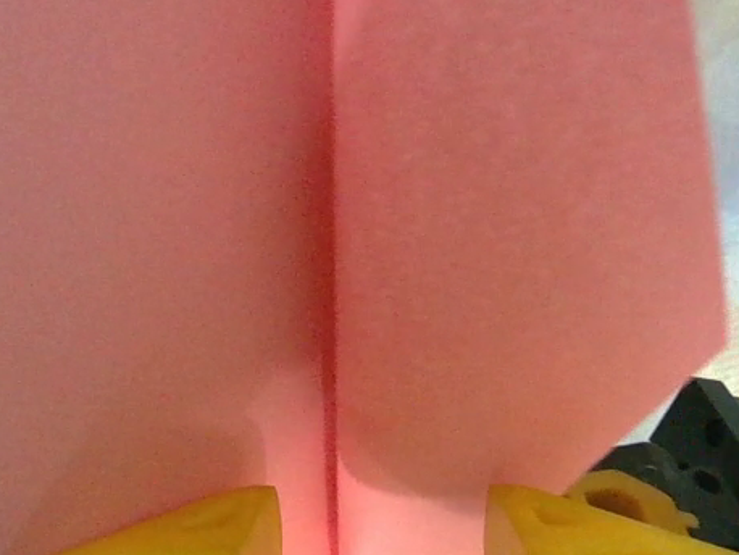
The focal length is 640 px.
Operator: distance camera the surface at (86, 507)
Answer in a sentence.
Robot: The depth is 81 millimeters.
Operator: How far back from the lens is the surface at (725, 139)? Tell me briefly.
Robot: Maybe 229 millimeters.
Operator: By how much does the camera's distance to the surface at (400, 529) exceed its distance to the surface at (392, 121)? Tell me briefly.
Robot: Something like 26 millimeters.
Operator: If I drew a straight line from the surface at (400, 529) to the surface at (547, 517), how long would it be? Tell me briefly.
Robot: Around 38 millimeters, point to point.
